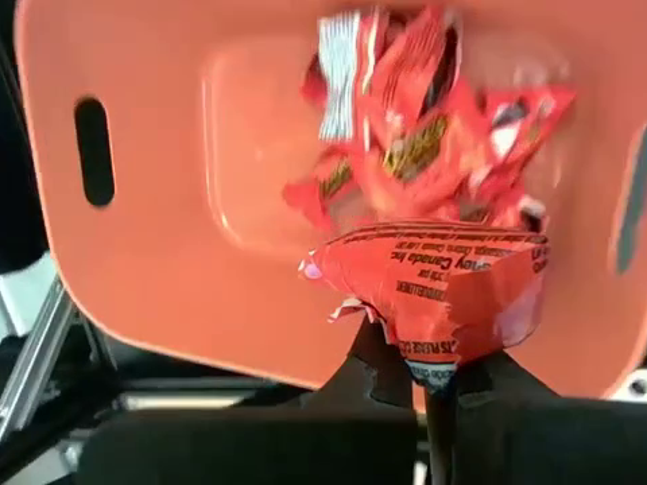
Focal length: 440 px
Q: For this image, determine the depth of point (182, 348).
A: 9.0 inches.
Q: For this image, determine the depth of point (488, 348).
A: 2.9 inches.
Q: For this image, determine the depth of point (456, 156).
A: 8.8 inches.
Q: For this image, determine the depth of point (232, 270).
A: 12.0 inches.
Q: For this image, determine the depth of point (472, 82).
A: 9.5 inches.
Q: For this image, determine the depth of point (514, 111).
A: 8.8 inches.
